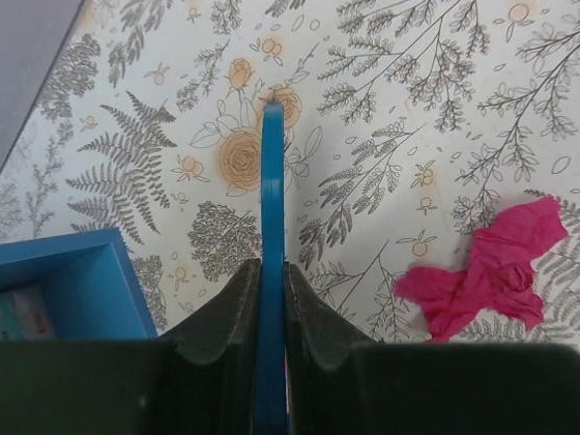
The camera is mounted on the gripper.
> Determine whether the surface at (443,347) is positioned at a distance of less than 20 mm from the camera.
No.
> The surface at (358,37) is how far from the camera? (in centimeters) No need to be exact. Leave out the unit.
24
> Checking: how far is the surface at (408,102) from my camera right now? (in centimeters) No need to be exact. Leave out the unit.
24
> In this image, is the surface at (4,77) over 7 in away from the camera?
Yes.
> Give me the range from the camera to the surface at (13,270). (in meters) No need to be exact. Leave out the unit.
0.26
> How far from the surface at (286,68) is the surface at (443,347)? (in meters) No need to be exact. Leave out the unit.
0.25
